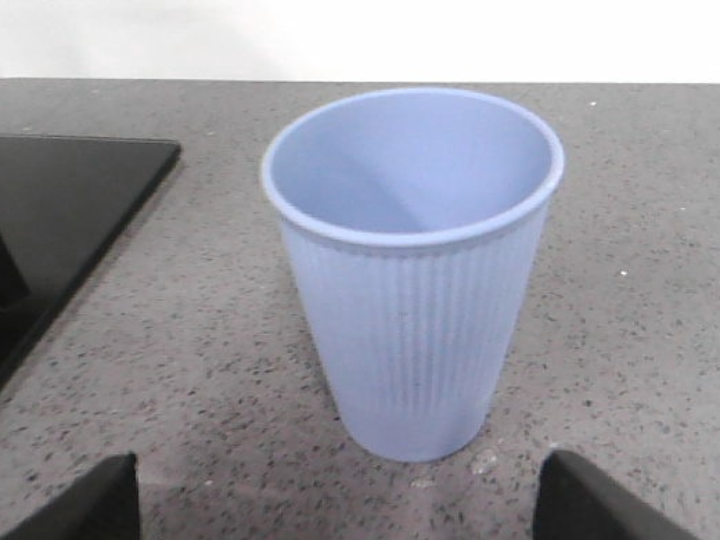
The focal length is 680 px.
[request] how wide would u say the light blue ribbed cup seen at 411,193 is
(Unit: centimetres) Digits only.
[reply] 6.9
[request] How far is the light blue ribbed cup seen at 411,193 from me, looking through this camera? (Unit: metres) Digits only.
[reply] 0.218
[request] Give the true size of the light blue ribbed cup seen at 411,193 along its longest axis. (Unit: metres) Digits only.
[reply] 0.110
